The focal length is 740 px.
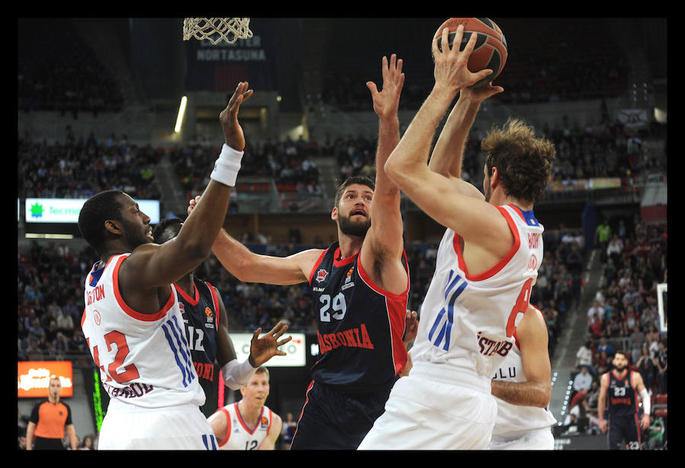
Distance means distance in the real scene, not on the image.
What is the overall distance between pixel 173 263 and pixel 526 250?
67.8 inches

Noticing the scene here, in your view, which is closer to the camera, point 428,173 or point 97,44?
point 428,173

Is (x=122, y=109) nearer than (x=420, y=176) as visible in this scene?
No

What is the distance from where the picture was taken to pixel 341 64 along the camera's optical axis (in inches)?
1267

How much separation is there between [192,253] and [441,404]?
1.42 metres

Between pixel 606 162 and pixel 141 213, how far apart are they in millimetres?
25198

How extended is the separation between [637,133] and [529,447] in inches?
990

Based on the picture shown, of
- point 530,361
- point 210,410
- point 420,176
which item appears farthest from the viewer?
point 210,410

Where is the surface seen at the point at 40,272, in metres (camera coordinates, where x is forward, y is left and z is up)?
(23.14, 9.40, -1.21)

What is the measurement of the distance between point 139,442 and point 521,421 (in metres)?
2.36

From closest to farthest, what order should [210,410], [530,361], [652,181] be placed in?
[530,361] → [210,410] → [652,181]

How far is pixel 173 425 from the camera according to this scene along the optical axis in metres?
3.84

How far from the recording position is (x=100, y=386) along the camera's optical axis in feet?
50.5

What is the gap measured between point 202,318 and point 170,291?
127cm

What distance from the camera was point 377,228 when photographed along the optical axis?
4711mm

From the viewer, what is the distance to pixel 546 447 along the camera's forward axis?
473cm

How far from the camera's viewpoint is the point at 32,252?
78.0 ft

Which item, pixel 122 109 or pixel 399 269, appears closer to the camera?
pixel 399 269

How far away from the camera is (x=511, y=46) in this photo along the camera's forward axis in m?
33.2

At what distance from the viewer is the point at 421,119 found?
11.9 feet

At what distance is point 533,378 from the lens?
4582 mm

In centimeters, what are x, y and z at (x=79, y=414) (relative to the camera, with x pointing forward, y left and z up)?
(1517, 537, -368)

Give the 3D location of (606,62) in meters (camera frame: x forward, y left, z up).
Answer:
(30.06, -10.70, 6.93)
